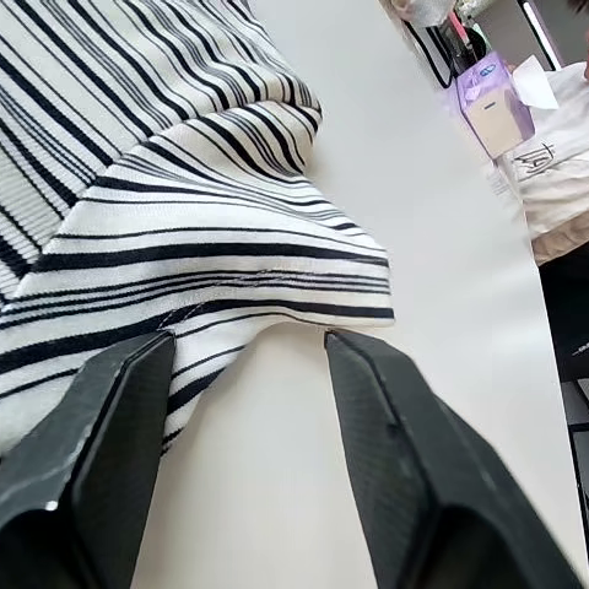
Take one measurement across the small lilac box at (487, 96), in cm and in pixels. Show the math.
Actual size ≈ 13.5 cm
Edges: (470, 67), (515, 145)
Size in the image = √((515 - 470)² + (145 - 67)²) = 90 px
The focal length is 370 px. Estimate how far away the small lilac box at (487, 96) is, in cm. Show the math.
Depth = focal length × actual size / size in the image = 370 × 13.5 / 90 = 55.5 cm
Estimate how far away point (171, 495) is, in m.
0.087
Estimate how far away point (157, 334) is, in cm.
9.5
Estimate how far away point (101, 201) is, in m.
0.097
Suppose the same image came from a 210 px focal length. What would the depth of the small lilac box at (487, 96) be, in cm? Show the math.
Depth = focal length × actual size / size in the image = 210 × 13.5 / 90 = 31.5 cm
